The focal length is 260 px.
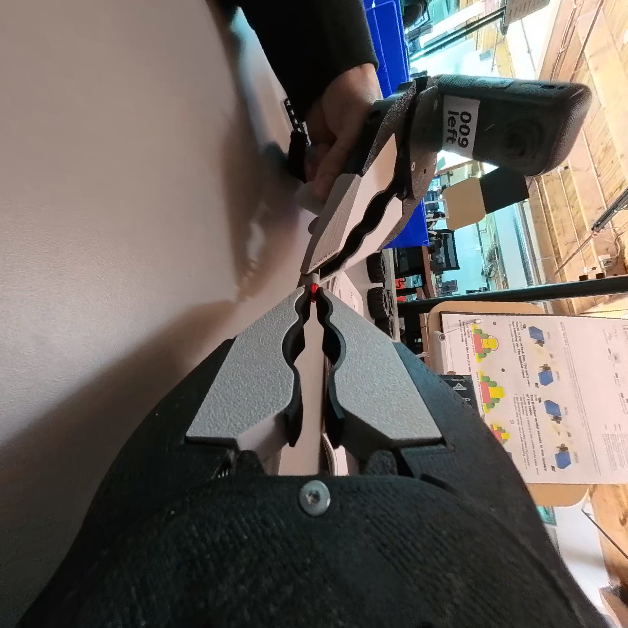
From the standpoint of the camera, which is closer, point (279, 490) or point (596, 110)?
point (279, 490)

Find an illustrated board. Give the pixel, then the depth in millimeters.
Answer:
(543, 391), 469 millimeters

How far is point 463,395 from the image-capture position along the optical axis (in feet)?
1.216

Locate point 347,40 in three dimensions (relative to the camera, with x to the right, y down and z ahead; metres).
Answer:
(0.023, -0.190, 0.183)

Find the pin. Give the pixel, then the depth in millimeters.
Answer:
(313, 293), 136 millimeters

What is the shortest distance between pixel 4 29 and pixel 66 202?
53 millimetres

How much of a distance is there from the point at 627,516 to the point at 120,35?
6.936 m

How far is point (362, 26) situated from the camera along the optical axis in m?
0.186

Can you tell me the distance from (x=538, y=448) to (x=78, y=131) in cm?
65.1

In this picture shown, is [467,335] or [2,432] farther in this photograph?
[467,335]

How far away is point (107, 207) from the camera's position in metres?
0.105

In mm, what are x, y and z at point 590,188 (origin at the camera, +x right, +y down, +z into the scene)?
(4788, -2172, 4561)

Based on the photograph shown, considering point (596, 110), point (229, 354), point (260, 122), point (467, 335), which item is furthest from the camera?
point (596, 110)

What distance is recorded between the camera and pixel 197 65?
0.157 meters

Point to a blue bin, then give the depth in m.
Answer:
(387,41), 0.363 m

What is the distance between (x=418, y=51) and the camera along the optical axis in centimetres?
331.1

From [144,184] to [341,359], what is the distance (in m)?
0.118

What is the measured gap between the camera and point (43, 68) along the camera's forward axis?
9.1 cm

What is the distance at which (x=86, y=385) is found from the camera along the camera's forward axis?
0.092 metres

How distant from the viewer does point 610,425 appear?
0.462 metres
